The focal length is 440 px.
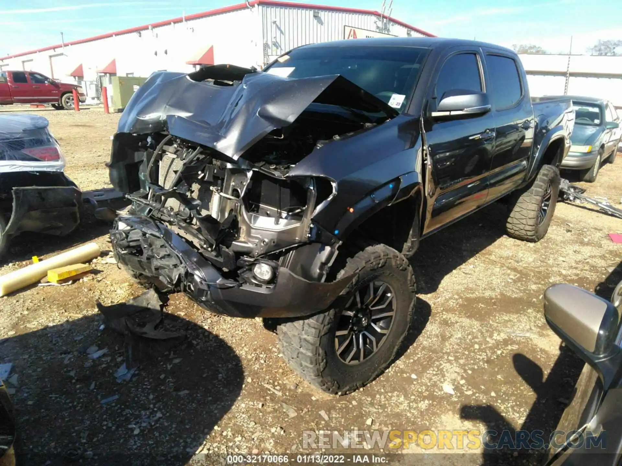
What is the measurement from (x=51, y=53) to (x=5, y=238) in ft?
173

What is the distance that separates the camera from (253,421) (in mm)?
2557

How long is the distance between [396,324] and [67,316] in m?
2.57

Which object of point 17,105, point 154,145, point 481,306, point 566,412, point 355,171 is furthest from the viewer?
point 17,105

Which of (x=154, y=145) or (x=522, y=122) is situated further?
(x=522, y=122)

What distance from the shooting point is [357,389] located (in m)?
2.84

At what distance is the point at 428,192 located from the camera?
10.1 feet

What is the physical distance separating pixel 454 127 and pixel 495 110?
0.93m

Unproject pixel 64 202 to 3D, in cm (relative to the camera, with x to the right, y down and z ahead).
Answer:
(-251, -31, 446)

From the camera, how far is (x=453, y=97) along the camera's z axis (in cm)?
296

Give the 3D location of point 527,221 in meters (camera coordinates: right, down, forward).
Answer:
(2.62, -0.14, 5.30)

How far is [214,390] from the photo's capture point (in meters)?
2.77

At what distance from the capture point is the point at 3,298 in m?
3.71

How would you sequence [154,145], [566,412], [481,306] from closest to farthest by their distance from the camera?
[566,412], [154,145], [481,306]

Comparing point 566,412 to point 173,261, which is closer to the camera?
point 566,412

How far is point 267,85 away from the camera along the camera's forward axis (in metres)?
2.51

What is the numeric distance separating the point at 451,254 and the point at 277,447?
3.35 m

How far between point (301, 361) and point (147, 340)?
3.99 ft

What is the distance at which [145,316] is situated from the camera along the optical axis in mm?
3410

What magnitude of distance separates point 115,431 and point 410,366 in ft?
6.35

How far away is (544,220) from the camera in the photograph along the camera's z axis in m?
5.61

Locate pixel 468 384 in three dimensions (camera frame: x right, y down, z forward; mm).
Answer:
(1062, 1025, 2955)

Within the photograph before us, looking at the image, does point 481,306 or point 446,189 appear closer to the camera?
point 446,189
